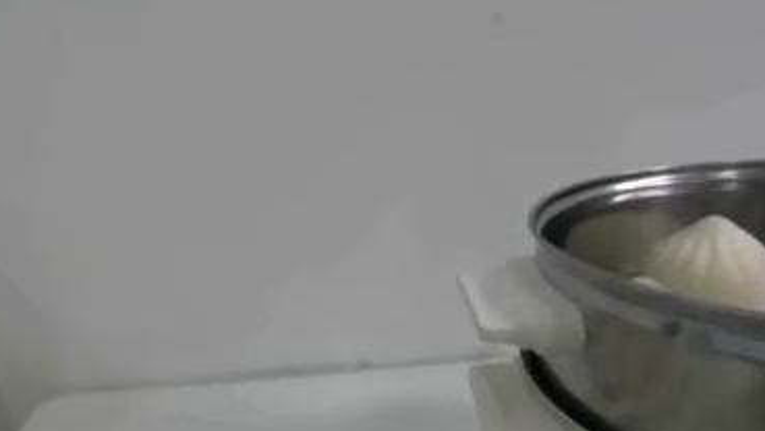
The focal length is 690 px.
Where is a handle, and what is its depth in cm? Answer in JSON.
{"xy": [521, 311], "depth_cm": 30.9}
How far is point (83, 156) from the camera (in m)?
0.631
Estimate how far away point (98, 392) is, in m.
0.709
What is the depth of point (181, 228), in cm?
65.5
